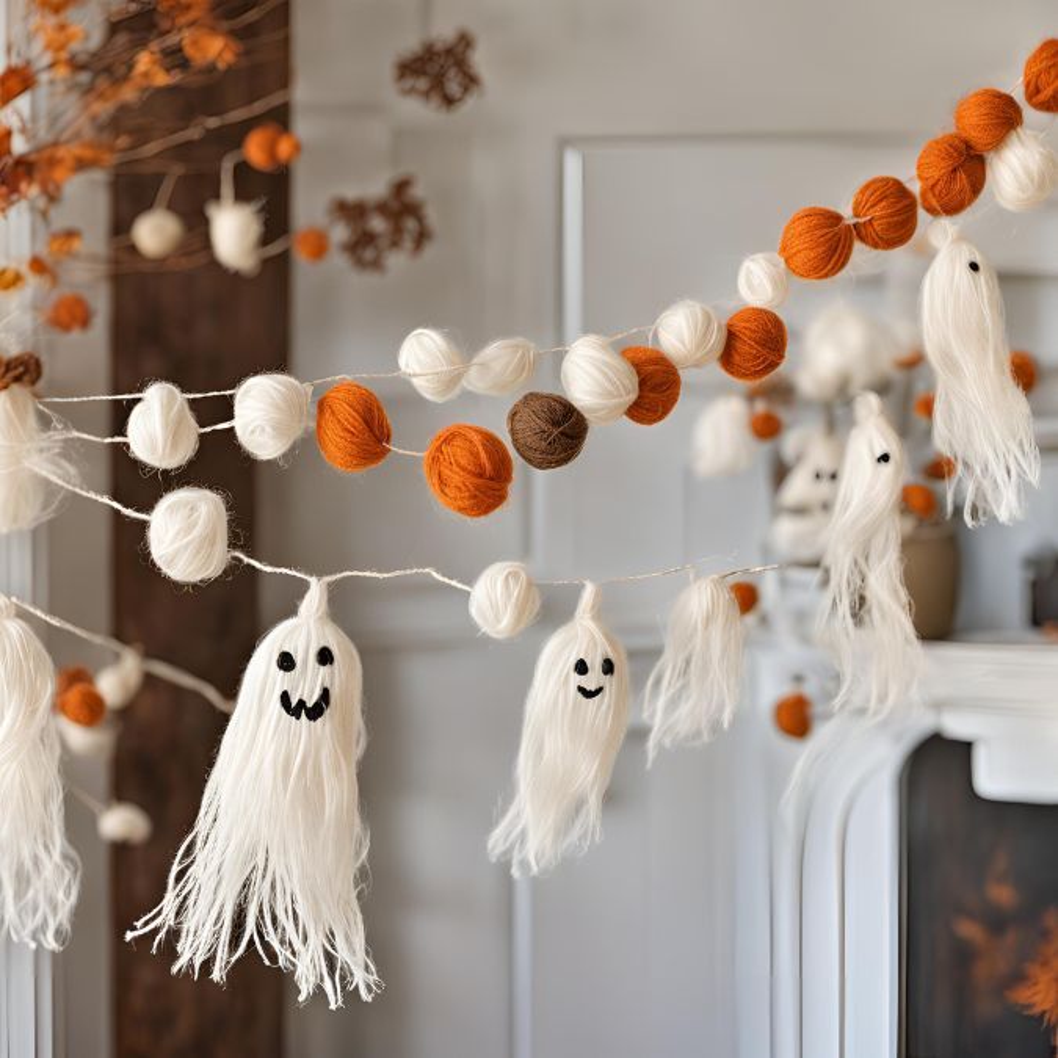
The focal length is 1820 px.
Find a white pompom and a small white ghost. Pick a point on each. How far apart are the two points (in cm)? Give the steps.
White pompom: at (188, 535), depth ≈ 81.1 cm
Small white ghost: at (565, 743), depth ≈ 85.3 cm
Difference across the image ≈ 19.4 cm
Depth difference = 85.3 − 81.1 = 4.2 cm
Distance = √(difference across the image² + depth difference²) = √(19.4² + 4.2²) = 19.8 cm
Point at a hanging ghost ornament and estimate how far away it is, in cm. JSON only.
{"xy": [281, 820], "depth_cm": 81.3}
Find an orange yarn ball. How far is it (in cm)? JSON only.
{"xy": [469, 469], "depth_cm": 80.0}
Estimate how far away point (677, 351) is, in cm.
84.8
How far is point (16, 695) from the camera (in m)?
0.838
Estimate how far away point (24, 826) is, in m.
0.855
